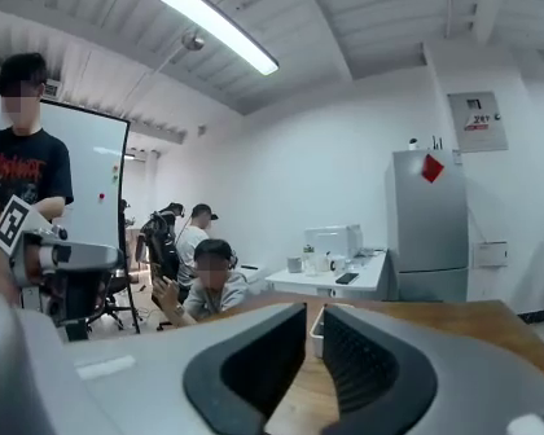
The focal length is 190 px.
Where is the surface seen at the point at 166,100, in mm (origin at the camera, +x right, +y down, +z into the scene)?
(-1778, -1838, 2794)

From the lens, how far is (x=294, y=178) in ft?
7.780

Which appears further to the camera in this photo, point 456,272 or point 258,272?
point 258,272

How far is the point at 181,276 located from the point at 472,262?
246.4cm

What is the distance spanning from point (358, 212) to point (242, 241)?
169.7 centimetres

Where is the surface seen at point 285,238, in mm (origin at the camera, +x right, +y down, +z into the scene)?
(165, 268, 2434)

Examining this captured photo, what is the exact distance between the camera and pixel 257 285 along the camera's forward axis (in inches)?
90.90

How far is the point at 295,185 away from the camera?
2.355 meters

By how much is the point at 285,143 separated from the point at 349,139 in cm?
86.0

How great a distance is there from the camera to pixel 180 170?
13.462 feet

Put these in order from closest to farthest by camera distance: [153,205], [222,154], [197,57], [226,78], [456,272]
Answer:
[456,272]
[197,57]
[226,78]
[222,154]
[153,205]

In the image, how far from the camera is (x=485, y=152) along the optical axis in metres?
0.987

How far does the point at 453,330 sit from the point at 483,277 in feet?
4.685

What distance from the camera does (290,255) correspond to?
7.814ft

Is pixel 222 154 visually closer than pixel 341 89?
No

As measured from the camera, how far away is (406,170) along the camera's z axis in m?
1.098

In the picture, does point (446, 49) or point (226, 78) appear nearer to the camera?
point (446, 49)

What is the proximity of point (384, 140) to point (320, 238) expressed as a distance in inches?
52.28

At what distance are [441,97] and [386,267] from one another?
5.694ft

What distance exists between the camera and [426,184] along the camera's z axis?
103.7 centimetres

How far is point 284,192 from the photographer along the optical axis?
245.7 cm

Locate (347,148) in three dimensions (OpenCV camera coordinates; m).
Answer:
(0.814, -0.771, 1.955)

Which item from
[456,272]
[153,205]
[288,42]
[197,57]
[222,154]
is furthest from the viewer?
[153,205]
